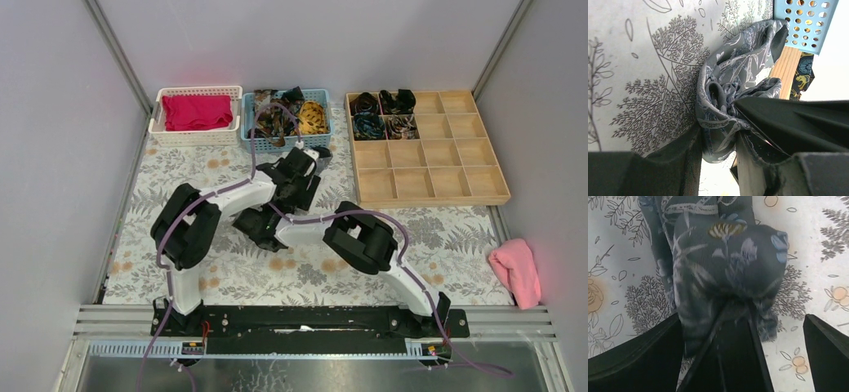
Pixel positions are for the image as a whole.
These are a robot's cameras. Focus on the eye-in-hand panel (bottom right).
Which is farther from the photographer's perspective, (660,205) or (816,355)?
(660,205)

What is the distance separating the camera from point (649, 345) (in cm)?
9.9

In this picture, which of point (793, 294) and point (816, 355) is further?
point (793, 294)

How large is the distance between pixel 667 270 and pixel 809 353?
0.343 feet

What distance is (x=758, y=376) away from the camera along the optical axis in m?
0.13

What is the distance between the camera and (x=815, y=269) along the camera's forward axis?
16.9 cm

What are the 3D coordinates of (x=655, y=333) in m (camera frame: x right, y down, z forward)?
(-0.026, 0.017, 0.113)

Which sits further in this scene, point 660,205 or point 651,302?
point 651,302

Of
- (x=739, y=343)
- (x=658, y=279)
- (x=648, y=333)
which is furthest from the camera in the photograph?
(x=658, y=279)

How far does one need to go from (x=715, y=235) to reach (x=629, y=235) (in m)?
0.08

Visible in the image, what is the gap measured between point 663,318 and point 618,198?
85 millimetres

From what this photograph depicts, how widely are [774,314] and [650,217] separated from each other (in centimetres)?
10.4

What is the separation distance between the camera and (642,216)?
172mm

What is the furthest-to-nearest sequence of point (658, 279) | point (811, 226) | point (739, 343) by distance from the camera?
1. point (658, 279)
2. point (811, 226)
3. point (739, 343)

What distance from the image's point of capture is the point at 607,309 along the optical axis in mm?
199

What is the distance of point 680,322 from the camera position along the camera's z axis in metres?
0.14

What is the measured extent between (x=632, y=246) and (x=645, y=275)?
21 mm

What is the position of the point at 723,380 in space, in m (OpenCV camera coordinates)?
(0.003, 0.043, 0.132)

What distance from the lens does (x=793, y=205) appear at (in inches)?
6.20

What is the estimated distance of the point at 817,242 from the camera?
16.3 centimetres

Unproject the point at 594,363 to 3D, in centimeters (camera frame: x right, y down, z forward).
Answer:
(-3.6, 2.1, 8.2)

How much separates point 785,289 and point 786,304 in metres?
0.01

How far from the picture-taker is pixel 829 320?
18.0 centimetres
